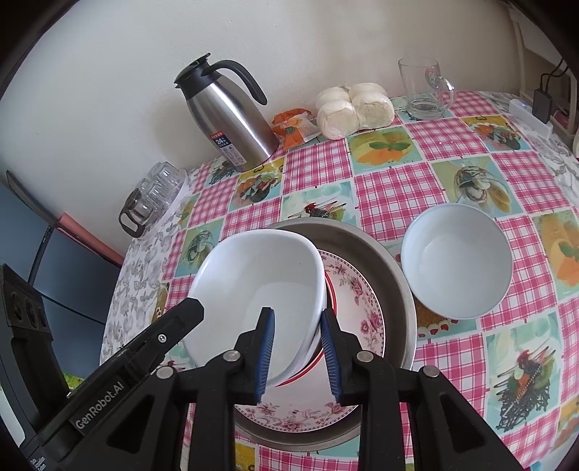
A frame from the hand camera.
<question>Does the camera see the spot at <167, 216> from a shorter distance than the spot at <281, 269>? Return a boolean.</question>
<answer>false</answer>
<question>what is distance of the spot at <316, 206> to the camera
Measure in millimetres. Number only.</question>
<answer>326</answer>
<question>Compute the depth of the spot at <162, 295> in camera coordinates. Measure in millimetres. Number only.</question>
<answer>401</answer>
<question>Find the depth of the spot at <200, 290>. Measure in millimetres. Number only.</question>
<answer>168</answer>
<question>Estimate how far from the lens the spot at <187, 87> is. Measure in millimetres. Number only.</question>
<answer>301</answer>
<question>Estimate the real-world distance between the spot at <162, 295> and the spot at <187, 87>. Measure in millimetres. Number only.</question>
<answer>427</answer>
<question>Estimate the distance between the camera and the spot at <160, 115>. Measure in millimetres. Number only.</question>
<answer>479</answer>
